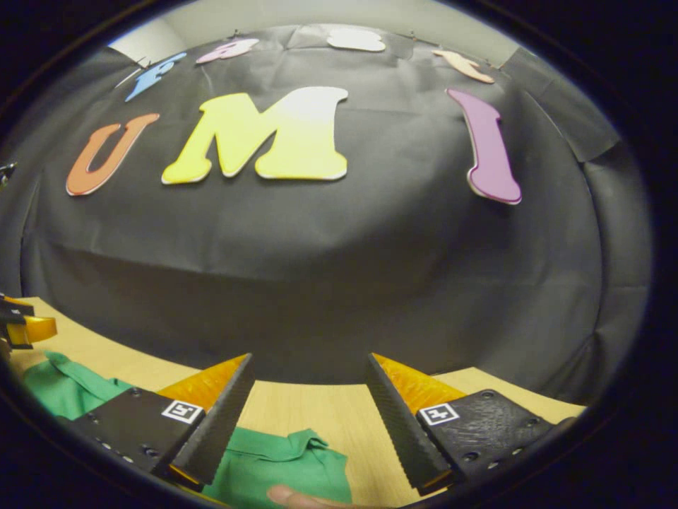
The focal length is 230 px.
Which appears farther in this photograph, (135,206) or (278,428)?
(135,206)

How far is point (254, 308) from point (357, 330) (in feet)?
0.488

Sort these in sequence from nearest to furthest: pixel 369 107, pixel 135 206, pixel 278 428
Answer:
pixel 278 428
pixel 135 206
pixel 369 107

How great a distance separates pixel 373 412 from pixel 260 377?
18.3 cm

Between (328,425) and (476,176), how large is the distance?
0.465 m

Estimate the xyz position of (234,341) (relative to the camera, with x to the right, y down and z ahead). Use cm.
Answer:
(-15.2, 14.5, 28.4)

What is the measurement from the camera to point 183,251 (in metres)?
0.279

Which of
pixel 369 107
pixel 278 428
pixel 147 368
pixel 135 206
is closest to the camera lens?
pixel 278 428

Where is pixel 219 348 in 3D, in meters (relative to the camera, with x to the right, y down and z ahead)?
(-0.178, 0.164, 0.281)

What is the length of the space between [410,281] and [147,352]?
472 mm

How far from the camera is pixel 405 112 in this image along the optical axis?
1.113ft

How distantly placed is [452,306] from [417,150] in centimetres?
28.9

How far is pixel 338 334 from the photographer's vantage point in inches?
11.89

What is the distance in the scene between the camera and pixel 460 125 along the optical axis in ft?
1.055

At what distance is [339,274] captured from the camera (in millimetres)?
299

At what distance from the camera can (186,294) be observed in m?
0.274

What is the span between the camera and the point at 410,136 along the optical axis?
12.81 inches

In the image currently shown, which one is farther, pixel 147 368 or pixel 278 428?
pixel 147 368

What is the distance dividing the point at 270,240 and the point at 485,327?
1.316ft

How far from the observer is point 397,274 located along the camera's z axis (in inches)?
12.15

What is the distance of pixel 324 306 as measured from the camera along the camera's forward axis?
29.9 cm

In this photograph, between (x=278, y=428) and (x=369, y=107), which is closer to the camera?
(x=278, y=428)

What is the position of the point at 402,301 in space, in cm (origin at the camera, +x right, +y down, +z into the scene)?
(9.2, 7.6, 31.1)
